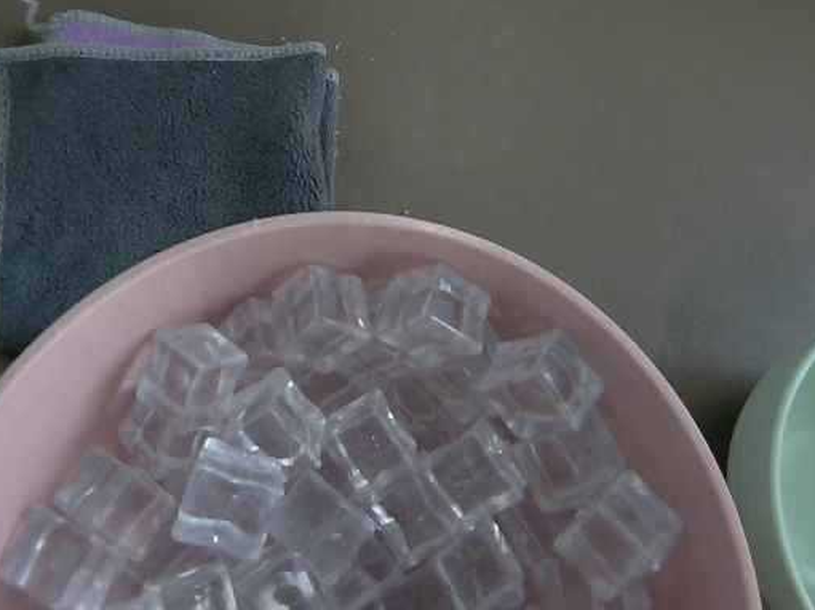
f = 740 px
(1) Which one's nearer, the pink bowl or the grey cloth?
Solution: The pink bowl.
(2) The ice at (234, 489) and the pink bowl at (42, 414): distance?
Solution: Approx. 5.8 cm.
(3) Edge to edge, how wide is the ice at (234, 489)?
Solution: Approx. 2.5 cm.
